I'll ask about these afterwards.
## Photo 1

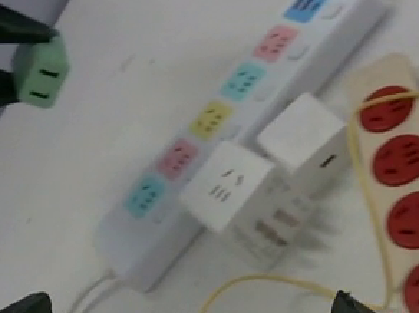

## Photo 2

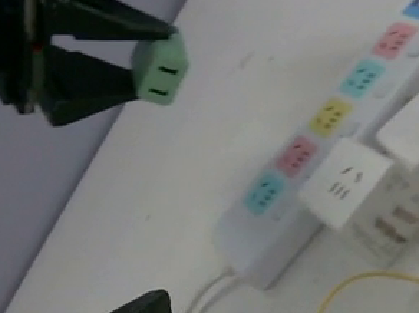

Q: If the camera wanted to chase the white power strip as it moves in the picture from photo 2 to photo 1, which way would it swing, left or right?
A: left
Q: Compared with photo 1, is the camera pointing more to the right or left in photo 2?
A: left
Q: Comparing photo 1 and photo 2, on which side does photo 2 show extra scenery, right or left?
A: left
